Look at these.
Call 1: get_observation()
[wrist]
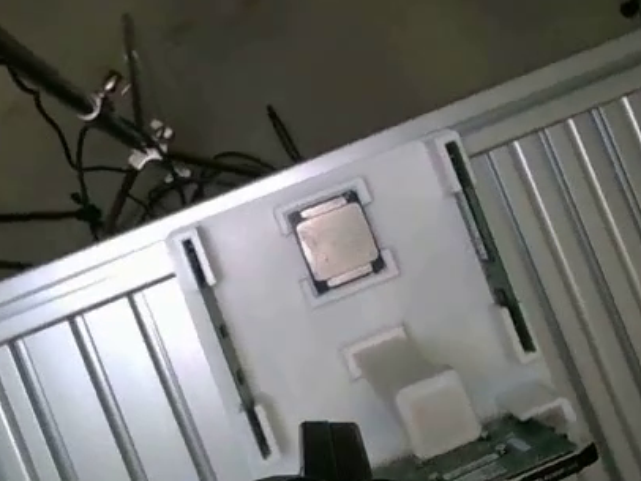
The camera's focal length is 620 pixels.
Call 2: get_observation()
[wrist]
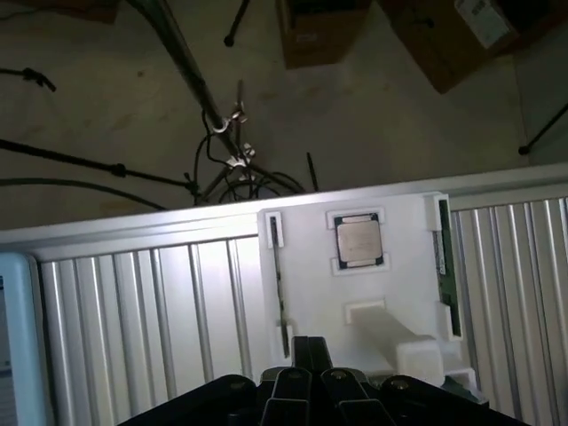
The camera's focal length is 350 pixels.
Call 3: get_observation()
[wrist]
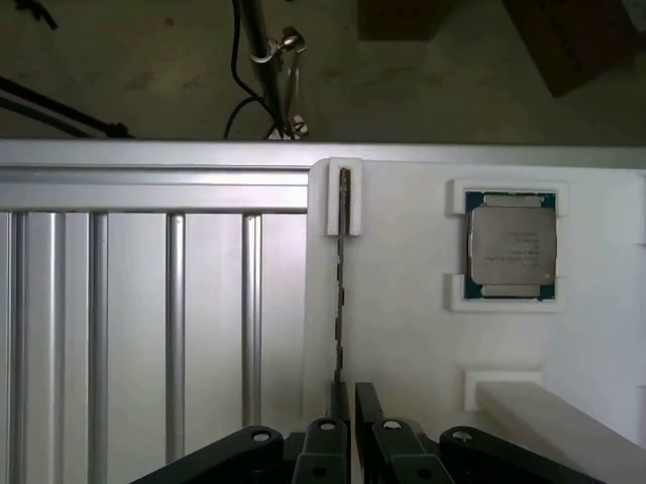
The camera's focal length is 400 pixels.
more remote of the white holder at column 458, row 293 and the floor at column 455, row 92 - the floor
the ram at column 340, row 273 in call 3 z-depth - 190 millimeters
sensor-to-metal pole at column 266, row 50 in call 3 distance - 373 millimeters
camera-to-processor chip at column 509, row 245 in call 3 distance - 189 millimeters
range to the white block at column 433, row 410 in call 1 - 247 millimeters
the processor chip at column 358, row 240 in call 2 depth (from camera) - 344 millimeters
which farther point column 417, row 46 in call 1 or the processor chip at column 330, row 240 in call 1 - point column 417, row 46 in call 1
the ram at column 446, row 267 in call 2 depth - 342 millimeters
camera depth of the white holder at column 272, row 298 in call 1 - 383 millimeters
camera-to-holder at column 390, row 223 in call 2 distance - 358 millimeters
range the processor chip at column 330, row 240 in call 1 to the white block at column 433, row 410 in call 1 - 148 millimeters
